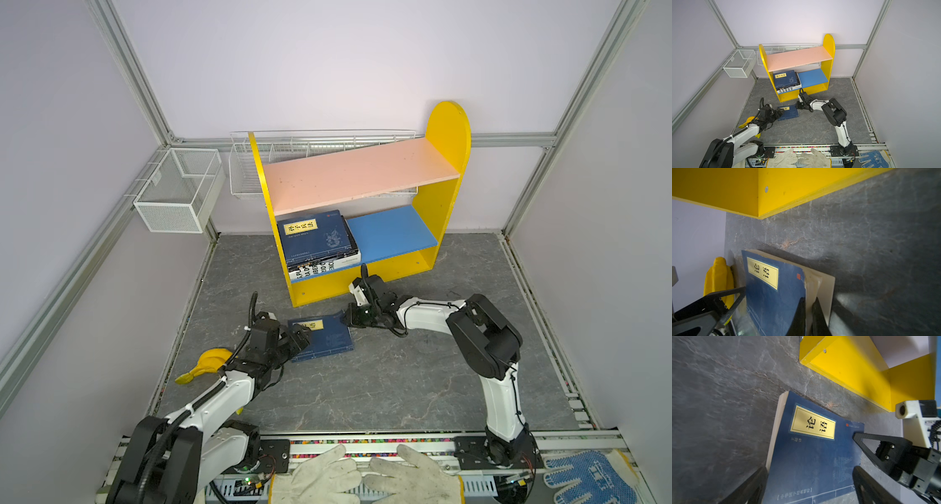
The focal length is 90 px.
[request] Can you tell how far the book at [810, 452] is from the camera? [cm]
[reply] 13.1 cm.
[request] Lateral shift needed to align the end effector with the book at [810, 452]? [cm]
[reply] 0.5 cm to the right.
